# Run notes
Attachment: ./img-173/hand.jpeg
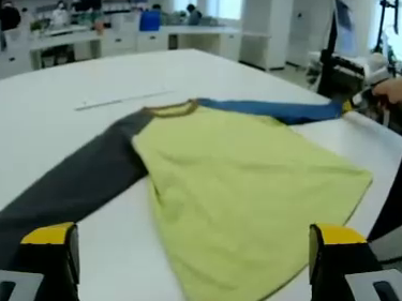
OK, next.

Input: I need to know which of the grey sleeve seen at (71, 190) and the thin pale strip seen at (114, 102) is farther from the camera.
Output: The thin pale strip is the more distant one.
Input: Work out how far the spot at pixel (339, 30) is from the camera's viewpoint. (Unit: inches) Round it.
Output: Around 27 inches.
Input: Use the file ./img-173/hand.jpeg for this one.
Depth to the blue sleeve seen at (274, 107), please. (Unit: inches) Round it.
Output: Close to 21 inches.
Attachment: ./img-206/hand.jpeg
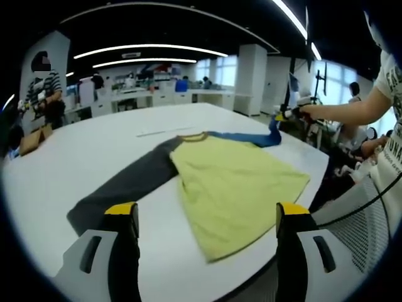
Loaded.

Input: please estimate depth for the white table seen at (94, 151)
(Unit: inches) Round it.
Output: Maybe 15 inches.
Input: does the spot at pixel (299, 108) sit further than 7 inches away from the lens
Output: Yes.
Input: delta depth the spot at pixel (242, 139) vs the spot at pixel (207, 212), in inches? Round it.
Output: By about 12 inches.
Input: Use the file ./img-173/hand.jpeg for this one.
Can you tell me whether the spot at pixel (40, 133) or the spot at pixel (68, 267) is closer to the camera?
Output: Should be the spot at pixel (68, 267).
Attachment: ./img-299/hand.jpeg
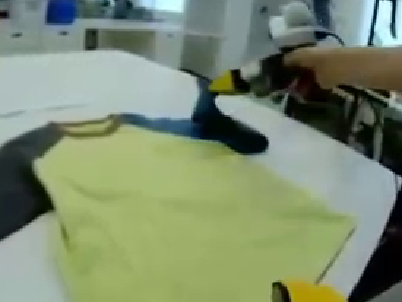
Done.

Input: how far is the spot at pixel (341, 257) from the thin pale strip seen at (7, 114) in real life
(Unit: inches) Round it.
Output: ~23 inches
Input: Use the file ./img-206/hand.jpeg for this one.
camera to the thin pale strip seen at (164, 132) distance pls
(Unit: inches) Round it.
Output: The camera is 22 inches from the thin pale strip seen at (164, 132).
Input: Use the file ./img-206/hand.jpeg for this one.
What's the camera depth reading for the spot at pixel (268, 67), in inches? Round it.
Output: About 154 inches from the camera.
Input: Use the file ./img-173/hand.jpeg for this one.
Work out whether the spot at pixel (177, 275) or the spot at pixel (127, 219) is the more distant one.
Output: I'd go with the spot at pixel (127, 219).
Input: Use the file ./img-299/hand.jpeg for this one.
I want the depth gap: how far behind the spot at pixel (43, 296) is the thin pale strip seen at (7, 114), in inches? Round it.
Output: Around 11 inches, I think.
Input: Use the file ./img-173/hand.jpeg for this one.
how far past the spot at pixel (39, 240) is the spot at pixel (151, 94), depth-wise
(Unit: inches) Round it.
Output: Around 20 inches deeper.
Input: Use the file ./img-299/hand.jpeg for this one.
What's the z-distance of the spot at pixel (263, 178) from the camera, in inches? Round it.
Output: Estimated at 18 inches.
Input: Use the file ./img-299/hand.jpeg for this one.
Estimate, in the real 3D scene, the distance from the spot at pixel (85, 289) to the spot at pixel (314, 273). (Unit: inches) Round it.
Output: Around 9 inches.
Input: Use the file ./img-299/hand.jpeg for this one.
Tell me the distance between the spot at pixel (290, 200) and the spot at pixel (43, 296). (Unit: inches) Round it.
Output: About 13 inches.
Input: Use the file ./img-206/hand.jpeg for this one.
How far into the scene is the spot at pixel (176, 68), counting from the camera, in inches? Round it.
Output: I'd estimate 205 inches.
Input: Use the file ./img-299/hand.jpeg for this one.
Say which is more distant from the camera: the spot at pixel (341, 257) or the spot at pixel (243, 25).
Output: The spot at pixel (243, 25) is deeper.
